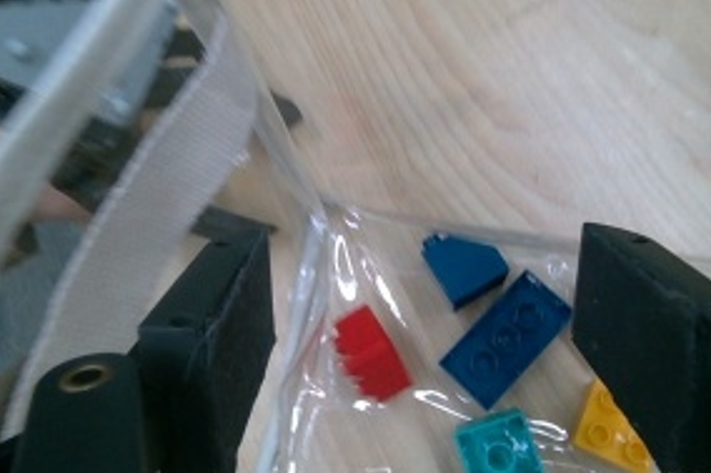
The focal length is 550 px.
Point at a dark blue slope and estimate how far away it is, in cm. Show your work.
Pixel: (461, 266)
Endpoints: (449, 235), (484, 293)
Span in the image = sqrt((484 - 449)^2 + (293 - 235)^2) = 68 px
Real span ≈ 3.1 cm
Distance from the camera = focal length * real span / span in the image = 550 * 3.1 / 68 = 25.1 cm
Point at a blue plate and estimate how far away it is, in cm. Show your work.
Pixel: (506, 339)
Endpoints: (463, 387), (550, 291)
Span in the image = sqrt((550 - 463)^2 + (387 - 291)^2) = 130 px
Real span ≈ 6.1 cm
Distance from the camera = focal length * real span / span in the image = 550 * 6.1 / 130 = 25.8 cm
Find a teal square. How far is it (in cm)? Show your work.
Pixel: (499, 454)
Endpoints: (463, 468), (537, 445)
Span in the image = sqrt((537 - 463)^2 + (468 - 445)^2) = 77 px
Real span ≈ 3.3 cm
Distance from the camera = focal length * real span / span in the image = 550 * 3.3 / 77 = 23.6 cm
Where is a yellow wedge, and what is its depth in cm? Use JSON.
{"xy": [612, 431], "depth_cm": 23.1}
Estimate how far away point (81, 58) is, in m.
0.099
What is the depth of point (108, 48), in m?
0.102
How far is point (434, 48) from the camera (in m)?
0.328
